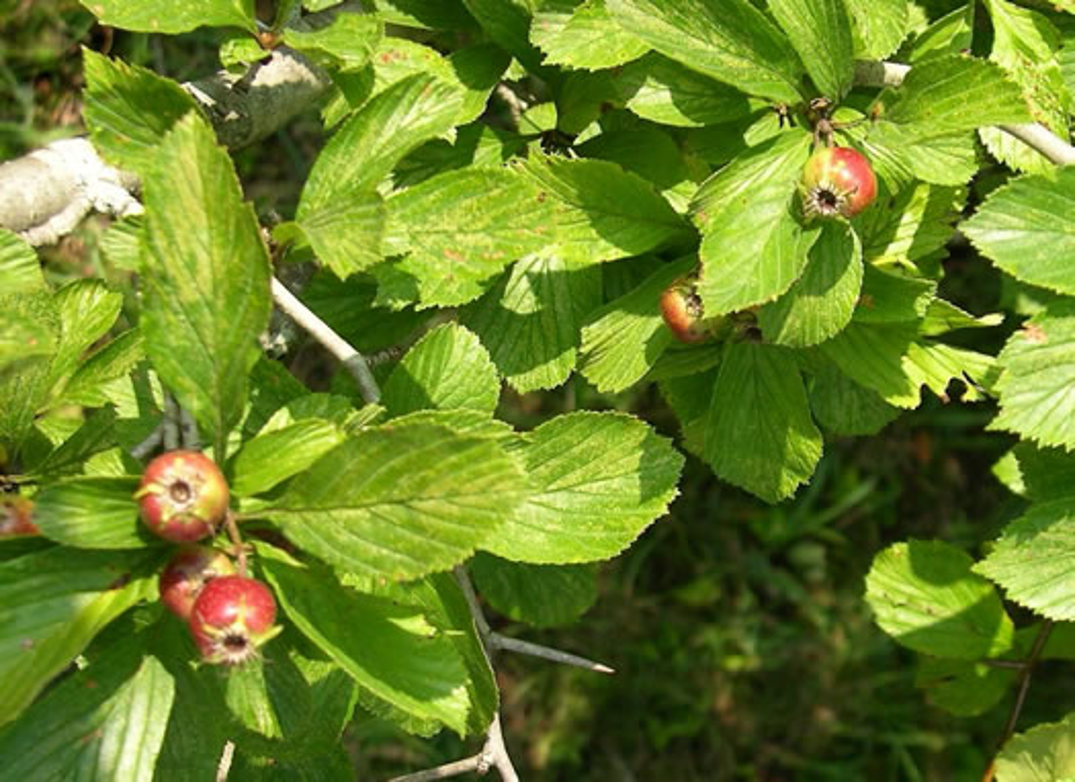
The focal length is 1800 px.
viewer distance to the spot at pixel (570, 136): 15.0 in.
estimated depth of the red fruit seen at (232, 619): 10.6 in.
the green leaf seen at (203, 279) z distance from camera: 11.1 in.
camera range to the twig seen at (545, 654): 13.3 in.
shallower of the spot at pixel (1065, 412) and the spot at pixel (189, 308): The spot at pixel (189, 308).
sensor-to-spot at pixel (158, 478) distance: 10.9 in.
